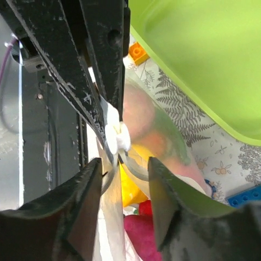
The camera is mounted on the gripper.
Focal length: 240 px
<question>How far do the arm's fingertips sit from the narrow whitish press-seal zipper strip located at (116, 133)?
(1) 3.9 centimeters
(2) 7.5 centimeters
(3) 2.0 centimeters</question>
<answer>(3) 2.0 centimeters</answer>
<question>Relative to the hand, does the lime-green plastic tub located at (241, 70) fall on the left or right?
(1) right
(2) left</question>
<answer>(1) right</answer>
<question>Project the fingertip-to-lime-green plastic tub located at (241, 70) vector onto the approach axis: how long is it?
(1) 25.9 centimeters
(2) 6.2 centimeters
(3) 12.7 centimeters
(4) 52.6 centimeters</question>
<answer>(1) 25.9 centimeters</answer>
